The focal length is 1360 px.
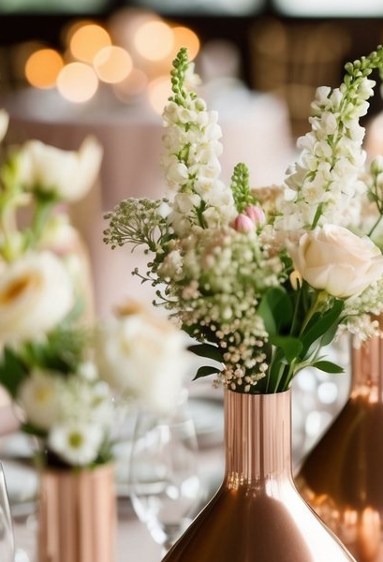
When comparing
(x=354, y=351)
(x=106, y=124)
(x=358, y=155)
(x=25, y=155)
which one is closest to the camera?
(x=25, y=155)

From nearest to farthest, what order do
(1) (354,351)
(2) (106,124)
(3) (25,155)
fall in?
(3) (25,155) < (1) (354,351) < (2) (106,124)

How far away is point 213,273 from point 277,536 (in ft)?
0.80

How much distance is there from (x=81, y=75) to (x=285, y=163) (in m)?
1.86

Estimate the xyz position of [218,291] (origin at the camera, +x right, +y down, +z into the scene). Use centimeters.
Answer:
(2, 1, 100)

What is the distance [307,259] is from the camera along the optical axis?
1016mm

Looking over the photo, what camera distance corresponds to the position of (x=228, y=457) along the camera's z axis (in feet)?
3.67

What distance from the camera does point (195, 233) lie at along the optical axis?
1042 millimetres

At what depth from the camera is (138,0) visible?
961cm

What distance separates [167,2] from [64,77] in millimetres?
1949

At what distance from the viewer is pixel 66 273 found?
0.82 metres

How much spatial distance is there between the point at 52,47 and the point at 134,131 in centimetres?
352

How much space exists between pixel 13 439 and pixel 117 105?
5165 millimetres

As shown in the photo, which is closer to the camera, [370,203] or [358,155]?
[358,155]

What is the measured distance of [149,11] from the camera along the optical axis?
9560 millimetres

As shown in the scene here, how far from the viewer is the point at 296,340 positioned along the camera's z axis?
1041mm

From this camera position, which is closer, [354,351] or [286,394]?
[286,394]

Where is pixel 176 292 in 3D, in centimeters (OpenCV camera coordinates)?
(-1, 1, 103)

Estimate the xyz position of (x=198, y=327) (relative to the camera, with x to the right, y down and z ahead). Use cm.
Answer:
(1, 4, 105)

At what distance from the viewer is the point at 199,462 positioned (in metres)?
1.89

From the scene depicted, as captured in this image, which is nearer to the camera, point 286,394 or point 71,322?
point 71,322

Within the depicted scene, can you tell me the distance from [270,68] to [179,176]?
8227 mm

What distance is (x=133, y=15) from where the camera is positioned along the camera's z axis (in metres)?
8.95
